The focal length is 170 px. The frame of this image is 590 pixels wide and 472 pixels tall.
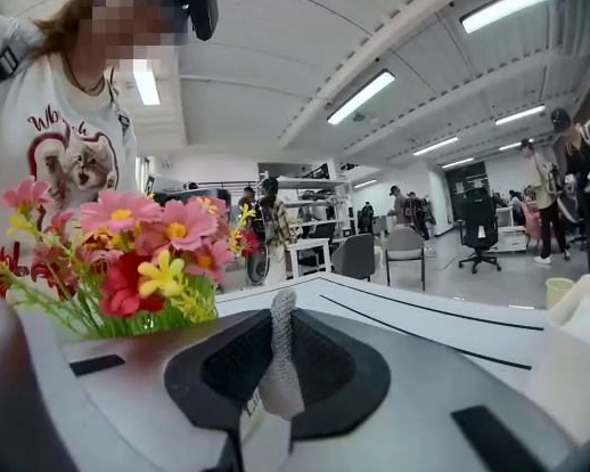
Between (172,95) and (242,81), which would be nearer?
(172,95)

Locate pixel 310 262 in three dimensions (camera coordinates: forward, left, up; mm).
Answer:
(2797, -253, -439)

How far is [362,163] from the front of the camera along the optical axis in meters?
4.71

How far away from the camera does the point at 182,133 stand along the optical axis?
2.23m

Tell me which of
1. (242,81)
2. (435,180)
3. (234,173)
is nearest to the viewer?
(242,81)

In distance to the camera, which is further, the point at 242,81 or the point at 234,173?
the point at 234,173

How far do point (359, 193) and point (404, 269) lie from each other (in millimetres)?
3519

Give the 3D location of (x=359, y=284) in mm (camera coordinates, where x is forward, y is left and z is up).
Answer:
(410, -160, -121)

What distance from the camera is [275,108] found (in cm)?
241.8

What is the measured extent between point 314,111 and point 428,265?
3425mm

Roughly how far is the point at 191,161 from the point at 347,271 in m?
8.82

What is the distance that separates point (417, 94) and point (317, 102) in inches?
73.54

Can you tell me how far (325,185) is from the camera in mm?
3839

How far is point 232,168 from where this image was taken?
795.5cm

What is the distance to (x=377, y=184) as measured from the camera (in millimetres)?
5267

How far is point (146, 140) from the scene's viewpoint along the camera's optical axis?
90.15 inches

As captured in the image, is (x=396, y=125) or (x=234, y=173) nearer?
(x=396, y=125)

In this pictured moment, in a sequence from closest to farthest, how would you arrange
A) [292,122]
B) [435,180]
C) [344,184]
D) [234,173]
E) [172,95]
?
[172,95]
[292,122]
[344,184]
[435,180]
[234,173]

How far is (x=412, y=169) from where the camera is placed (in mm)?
4869

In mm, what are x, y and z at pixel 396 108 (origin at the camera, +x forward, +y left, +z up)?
(2587, -2032, 2418)

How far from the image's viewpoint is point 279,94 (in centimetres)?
208.0

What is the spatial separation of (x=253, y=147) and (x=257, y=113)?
44.70 inches

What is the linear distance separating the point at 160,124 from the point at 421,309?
11.956 ft
